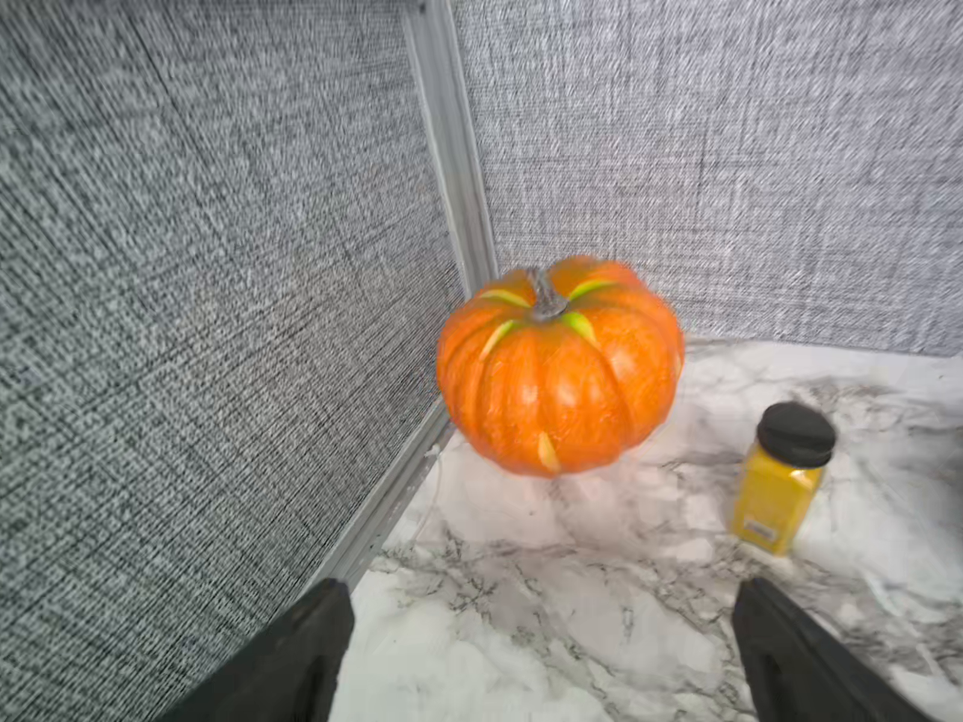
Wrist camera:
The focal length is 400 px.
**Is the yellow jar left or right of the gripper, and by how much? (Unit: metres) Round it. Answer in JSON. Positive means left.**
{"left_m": -0.15}

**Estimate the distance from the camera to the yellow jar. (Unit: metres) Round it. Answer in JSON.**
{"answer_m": 0.24}

